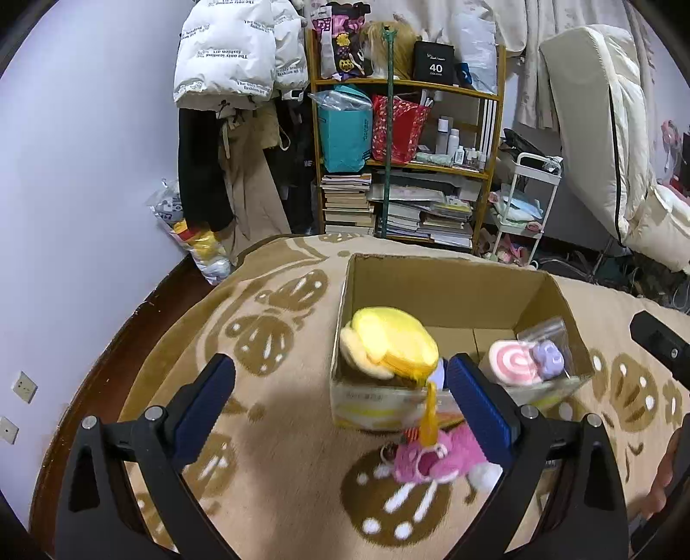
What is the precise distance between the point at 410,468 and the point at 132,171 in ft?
3.733

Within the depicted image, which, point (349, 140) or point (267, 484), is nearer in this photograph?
point (267, 484)

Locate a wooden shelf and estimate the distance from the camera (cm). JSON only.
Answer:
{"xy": [406, 164], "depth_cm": 91.1}

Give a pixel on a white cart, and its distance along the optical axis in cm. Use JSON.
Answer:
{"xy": [526, 203], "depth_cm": 83.3}

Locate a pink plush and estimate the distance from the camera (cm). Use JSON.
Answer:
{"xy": [436, 459], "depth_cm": 16.8}

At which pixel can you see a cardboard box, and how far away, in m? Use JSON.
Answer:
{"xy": [453, 289], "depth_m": 0.283}

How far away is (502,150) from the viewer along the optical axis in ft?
2.497

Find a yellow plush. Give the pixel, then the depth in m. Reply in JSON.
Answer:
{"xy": [393, 340], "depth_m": 0.195}

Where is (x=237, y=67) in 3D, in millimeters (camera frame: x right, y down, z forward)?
(-260, -536, 468)

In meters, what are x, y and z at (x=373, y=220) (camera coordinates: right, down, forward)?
(0.132, -0.252, 1.080)

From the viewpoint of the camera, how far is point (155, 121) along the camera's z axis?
2.338ft

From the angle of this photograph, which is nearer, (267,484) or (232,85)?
(267,484)

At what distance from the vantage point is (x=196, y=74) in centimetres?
41.8

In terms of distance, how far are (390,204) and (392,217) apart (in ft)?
0.179

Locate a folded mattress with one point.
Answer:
(604, 142)

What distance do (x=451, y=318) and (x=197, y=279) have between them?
117.6 cm

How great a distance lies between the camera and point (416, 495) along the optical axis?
0.613ft

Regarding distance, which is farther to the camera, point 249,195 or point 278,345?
point 249,195

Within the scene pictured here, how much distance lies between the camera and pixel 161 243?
3.087 ft

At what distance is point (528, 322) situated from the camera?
0.283 meters

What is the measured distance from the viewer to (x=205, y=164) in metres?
0.763

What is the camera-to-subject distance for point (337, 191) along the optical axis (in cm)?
101.2

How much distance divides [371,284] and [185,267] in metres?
1.111
